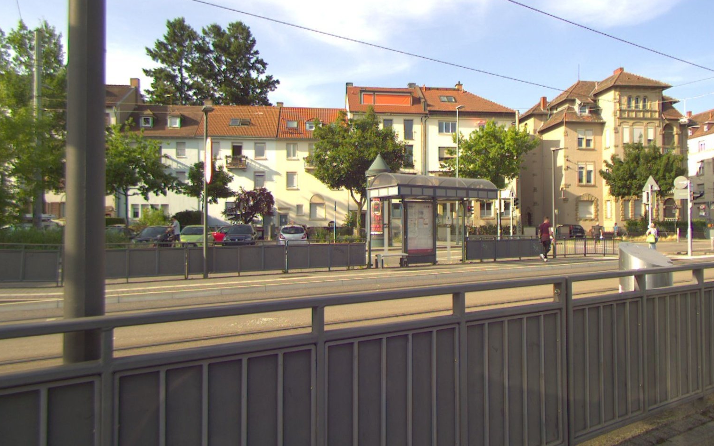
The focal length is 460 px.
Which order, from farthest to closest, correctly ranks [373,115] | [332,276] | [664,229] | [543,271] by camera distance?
1. [664,229]
2. [373,115]
3. [543,271]
4. [332,276]

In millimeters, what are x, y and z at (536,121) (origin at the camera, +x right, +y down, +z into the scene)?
(21816, -11891, 55780)

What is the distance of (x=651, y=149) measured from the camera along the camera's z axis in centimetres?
4101

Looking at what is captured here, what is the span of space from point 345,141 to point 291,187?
1302 cm

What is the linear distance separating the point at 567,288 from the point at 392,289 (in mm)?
3977

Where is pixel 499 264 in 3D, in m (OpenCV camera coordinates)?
(4.51, 1.27, 14.61)

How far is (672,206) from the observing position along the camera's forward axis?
42.4m

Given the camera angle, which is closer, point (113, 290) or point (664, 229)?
point (113, 290)

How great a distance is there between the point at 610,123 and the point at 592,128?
2224 millimetres

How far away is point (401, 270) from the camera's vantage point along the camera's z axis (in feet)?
42.4

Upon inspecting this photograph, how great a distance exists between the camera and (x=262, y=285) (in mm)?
10788

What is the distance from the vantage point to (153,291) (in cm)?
968

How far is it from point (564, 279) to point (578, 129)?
146ft

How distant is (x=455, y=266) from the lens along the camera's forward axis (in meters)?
14.1

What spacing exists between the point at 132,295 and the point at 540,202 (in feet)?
175

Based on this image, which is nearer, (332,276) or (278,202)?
(332,276)

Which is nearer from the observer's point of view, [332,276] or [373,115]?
[332,276]

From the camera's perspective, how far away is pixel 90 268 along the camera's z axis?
11.7 metres

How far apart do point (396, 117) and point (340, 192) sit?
9805 millimetres

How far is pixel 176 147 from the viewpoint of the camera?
4746cm

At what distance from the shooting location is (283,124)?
4914 cm

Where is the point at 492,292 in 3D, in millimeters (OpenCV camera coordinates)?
(2938, 1440, 10032)

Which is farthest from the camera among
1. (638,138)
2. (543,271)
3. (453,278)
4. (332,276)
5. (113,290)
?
(638,138)
